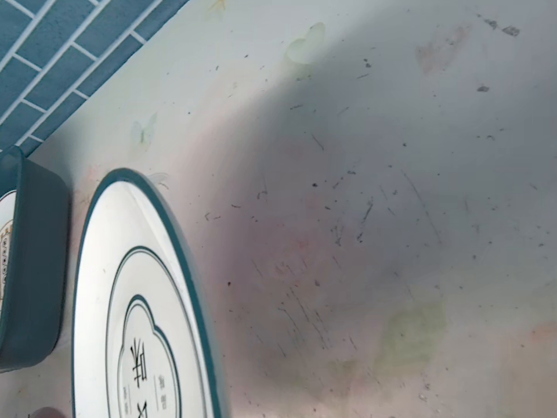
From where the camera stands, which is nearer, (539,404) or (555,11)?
(539,404)

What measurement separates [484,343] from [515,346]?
0.013 meters

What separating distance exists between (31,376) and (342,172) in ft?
1.380

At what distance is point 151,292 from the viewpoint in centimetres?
16.2

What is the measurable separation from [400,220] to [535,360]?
0.094 meters

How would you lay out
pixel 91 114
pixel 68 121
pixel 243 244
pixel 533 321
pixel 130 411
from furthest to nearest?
pixel 68 121
pixel 91 114
pixel 243 244
pixel 533 321
pixel 130 411

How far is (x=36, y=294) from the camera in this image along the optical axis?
37.6cm

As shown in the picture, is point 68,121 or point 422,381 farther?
point 68,121

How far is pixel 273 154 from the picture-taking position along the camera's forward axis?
0.317 metres

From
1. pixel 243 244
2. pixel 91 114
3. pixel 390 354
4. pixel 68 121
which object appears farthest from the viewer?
pixel 68 121

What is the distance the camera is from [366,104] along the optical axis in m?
0.288

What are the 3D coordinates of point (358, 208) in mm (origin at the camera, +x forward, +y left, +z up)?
(267, -50, -2)

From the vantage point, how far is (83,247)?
7.81 inches

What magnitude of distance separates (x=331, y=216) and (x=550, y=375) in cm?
13.9

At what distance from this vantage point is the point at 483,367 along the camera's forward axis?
20.5 centimetres

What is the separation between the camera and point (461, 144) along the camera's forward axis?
0.247m

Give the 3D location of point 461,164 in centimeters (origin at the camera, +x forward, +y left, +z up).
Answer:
(24.4, -10.1, 2.2)

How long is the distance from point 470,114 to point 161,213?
200mm

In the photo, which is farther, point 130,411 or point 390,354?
point 390,354

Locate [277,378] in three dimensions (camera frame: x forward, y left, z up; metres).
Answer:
(0.257, 0.001, -0.109)

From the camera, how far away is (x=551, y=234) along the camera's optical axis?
0.211 m

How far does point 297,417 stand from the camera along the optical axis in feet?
0.795

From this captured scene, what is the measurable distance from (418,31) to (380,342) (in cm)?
19.0
